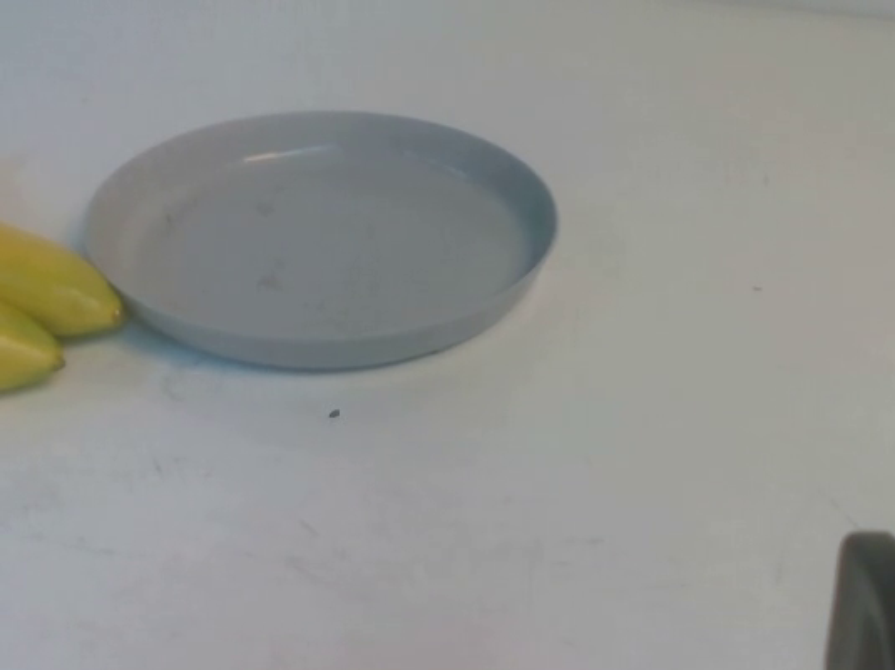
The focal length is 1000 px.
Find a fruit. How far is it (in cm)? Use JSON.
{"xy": [46, 279], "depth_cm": 37.6}
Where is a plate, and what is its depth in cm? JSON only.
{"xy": [310, 241], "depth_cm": 45.3}
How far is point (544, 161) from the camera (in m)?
0.533
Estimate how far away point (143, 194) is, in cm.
45.4
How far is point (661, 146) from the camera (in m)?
0.556
